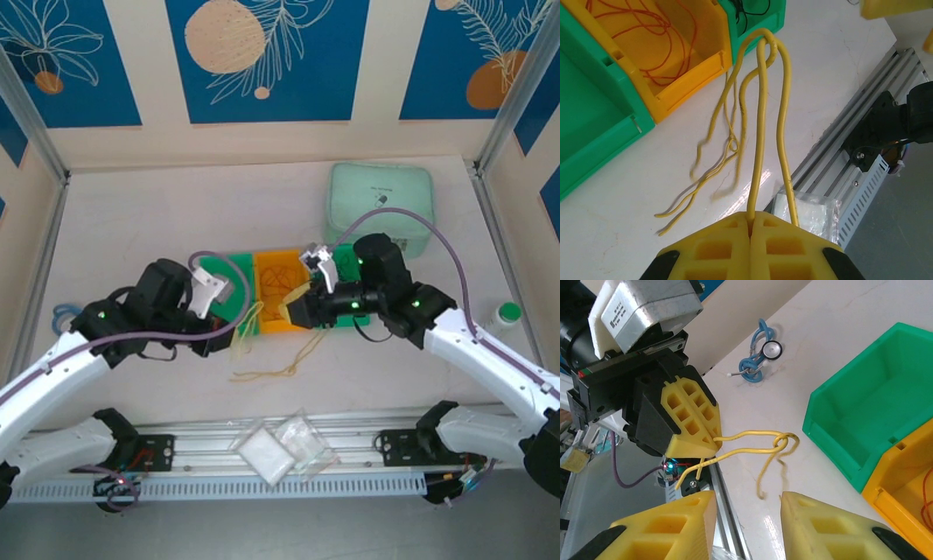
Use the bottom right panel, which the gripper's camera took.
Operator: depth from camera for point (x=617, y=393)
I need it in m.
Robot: 0.160m.
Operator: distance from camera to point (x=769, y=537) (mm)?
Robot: 317mm.
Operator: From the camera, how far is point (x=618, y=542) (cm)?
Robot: 5.6cm.
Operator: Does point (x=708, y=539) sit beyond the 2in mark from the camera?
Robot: Yes.
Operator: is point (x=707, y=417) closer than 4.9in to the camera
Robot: No.
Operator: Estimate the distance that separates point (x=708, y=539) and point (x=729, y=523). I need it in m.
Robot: 0.313m.
